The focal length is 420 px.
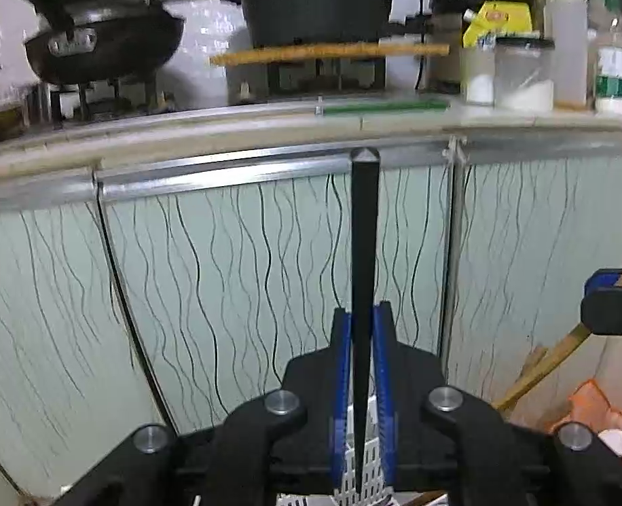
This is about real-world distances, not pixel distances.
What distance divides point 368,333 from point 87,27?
65.2 centimetres

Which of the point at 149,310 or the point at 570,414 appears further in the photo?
the point at 570,414

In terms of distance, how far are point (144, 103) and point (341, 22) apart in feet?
1.342

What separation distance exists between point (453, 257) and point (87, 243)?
19.18 inches

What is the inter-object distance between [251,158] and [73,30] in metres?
0.381

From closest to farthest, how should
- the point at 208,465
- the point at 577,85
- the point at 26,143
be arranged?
the point at 208,465, the point at 26,143, the point at 577,85

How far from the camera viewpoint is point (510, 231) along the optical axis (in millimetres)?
555

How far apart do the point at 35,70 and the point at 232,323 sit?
1.875 feet

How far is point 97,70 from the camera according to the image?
591 millimetres

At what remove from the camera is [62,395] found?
56.4 cm

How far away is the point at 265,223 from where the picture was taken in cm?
50.8

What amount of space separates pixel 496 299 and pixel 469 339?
80mm

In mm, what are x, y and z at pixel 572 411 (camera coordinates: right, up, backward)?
(487, -318, -643)

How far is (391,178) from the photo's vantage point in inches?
20.06

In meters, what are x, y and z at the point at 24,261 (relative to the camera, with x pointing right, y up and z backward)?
(-0.391, -0.020, -0.470)

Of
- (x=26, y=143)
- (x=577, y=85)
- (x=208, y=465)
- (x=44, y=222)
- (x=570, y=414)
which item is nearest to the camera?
(x=208, y=465)

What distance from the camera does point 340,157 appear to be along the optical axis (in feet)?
1.602

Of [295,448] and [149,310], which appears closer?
[295,448]

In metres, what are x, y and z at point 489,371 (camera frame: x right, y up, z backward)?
(0.307, -0.214, -0.667)

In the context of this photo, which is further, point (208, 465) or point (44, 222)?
point (44, 222)

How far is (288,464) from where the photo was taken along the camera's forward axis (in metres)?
0.070

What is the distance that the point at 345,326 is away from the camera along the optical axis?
11.5 cm

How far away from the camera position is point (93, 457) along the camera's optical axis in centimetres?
63.0
